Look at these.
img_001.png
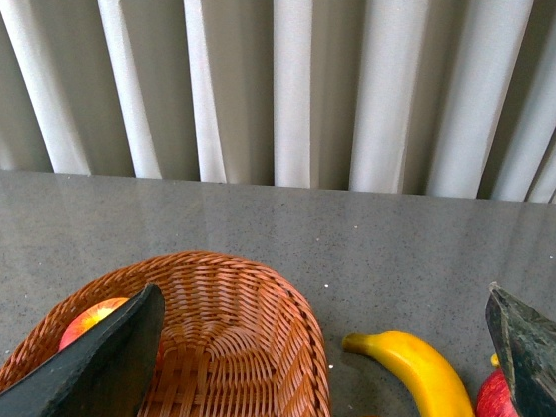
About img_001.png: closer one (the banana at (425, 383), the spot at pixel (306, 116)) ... the banana at (425, 383)
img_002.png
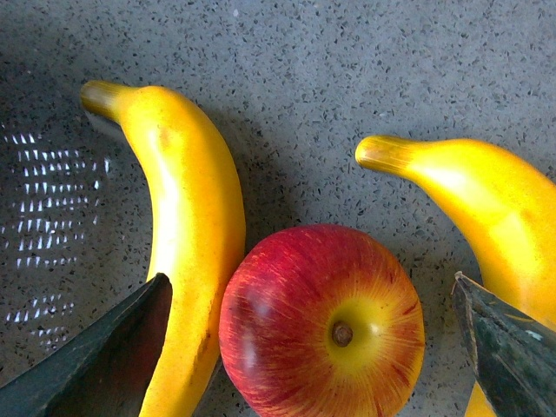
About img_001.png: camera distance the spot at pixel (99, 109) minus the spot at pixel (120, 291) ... 315 mm
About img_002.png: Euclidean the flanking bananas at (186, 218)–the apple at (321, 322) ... 70 mm
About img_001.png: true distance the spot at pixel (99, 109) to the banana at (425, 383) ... 654 mm
